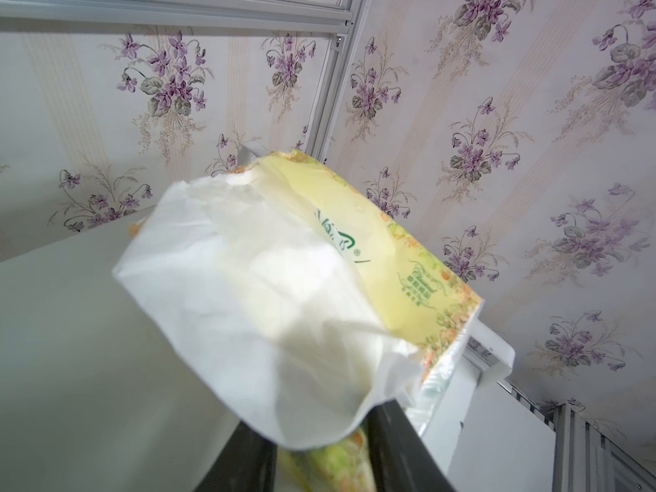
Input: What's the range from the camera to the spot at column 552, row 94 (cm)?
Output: Somewhere near 40.2 centimeters.
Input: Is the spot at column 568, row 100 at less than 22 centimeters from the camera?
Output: nope
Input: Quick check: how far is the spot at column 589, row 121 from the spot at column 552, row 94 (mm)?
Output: My estimate is 62 millimeters.
